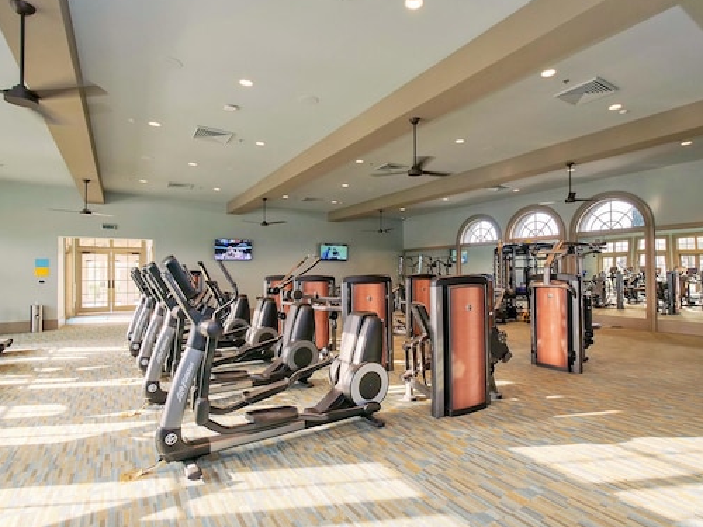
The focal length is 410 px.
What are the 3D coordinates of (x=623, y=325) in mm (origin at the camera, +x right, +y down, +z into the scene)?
(6596, 1497, 9346)

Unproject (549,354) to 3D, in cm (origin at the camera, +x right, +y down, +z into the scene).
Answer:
(275, 127, 543)

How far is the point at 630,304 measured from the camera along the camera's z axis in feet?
30.9

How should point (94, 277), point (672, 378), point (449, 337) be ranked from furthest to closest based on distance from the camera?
point (94, 277)
point (672, 378)
point (449, 337)

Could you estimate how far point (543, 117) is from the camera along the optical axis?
231 inches

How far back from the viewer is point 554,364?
5.34 meters

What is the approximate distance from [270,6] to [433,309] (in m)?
2.96

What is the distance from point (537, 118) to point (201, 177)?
7.29 metres

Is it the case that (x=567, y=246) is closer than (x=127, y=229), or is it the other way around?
(x=567, y=246)

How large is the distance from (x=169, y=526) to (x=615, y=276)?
35.4ft

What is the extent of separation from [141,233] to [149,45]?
8704 millimetres

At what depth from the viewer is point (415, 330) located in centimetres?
756

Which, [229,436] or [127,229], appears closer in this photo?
[229,436]

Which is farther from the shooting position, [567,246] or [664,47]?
[567,246]

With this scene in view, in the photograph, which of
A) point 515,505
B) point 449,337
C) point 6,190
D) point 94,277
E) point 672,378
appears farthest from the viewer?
point 94,277

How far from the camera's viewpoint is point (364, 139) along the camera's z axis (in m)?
5.99

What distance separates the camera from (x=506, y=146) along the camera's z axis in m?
7.32

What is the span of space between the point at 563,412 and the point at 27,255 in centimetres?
1214

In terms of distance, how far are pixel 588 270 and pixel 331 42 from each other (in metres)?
9.28

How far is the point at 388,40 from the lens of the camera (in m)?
3.95

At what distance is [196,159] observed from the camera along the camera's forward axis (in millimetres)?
8279

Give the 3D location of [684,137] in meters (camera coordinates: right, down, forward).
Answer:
(4.87, -1.85, 5.64)

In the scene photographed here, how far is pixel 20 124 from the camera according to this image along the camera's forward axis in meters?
6.29
